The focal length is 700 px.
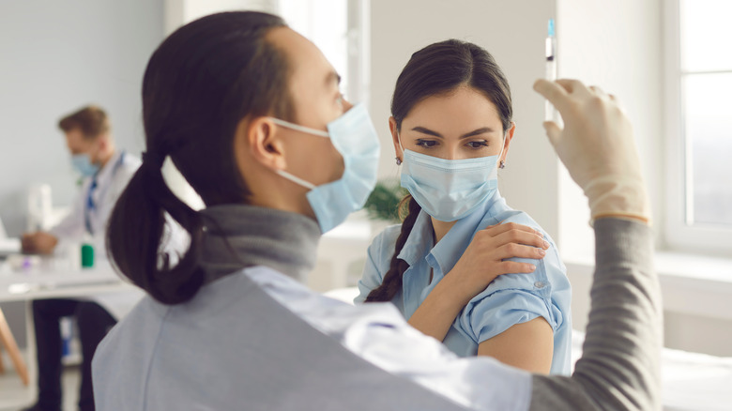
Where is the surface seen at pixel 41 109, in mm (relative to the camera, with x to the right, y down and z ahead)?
(-2360, -700, 5082)

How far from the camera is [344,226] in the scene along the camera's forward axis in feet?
15.4

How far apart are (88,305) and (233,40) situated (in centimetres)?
317

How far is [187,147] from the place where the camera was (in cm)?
82

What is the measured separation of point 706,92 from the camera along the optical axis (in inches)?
113

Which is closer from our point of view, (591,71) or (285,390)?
(285,390)

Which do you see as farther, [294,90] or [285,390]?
[294,90]

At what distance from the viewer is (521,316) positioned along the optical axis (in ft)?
3.17

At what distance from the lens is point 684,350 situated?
2547 millimetres

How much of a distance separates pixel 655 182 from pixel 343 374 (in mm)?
2692

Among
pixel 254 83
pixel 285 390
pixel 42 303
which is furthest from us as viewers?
pixel 42 303

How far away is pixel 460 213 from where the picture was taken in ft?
3.93

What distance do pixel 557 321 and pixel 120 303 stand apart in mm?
3001

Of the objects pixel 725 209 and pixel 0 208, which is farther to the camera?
pixel 0 208

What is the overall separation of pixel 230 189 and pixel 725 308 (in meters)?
2.11

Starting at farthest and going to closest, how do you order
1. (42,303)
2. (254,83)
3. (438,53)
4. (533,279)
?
1. (42,303)
2. (438,53)
3. (533,279)
4. (254,83)

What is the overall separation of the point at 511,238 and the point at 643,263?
1.06 feet

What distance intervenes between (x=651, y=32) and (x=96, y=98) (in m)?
4.03

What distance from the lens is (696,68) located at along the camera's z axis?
2914mm

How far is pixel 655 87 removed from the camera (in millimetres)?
2984

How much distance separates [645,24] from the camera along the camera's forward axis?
115 inches

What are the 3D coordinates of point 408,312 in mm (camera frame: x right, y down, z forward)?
(74, 185, 1211)

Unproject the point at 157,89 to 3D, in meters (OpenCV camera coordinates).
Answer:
(-0.24, -0.13, 0.81)
